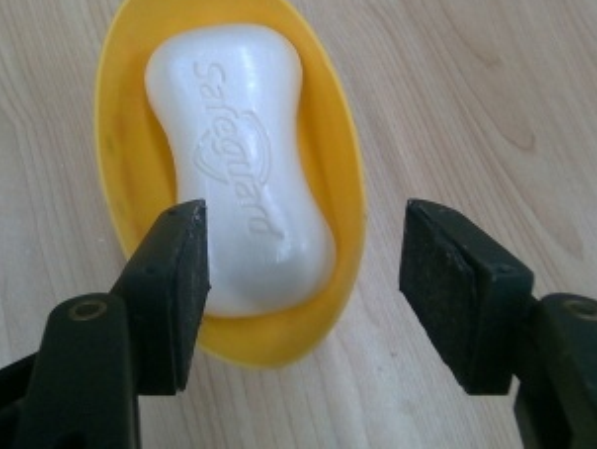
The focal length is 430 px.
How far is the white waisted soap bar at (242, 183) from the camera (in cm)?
13.8
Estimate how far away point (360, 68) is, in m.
0.194
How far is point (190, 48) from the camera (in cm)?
13.9
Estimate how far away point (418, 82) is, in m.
0.194
